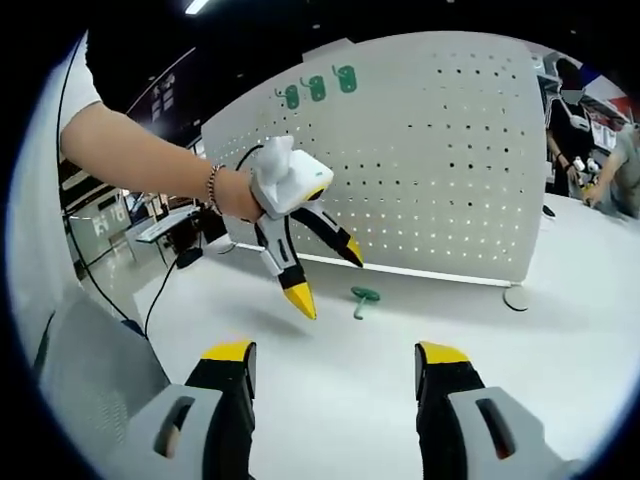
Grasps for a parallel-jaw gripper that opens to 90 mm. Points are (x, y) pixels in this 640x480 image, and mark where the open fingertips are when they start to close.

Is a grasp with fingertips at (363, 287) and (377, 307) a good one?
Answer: Yes

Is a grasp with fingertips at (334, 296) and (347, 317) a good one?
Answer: No

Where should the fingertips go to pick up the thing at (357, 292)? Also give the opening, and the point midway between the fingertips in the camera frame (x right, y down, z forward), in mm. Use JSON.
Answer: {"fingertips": [[340, 291], [394, 302]], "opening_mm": 87, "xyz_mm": [50, 75, 305]}

